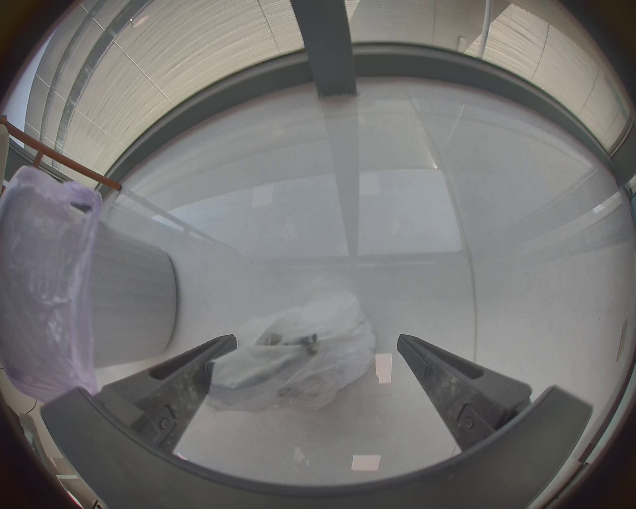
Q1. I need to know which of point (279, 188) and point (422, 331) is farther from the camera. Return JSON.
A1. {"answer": "point (279, 188)"}

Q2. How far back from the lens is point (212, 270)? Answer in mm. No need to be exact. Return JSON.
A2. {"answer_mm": 191}

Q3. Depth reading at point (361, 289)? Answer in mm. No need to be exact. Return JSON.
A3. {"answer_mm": 152}

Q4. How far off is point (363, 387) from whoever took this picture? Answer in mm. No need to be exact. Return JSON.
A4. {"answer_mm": 130}

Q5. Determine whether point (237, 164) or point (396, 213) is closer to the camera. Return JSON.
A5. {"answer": "point (396, 213)"}

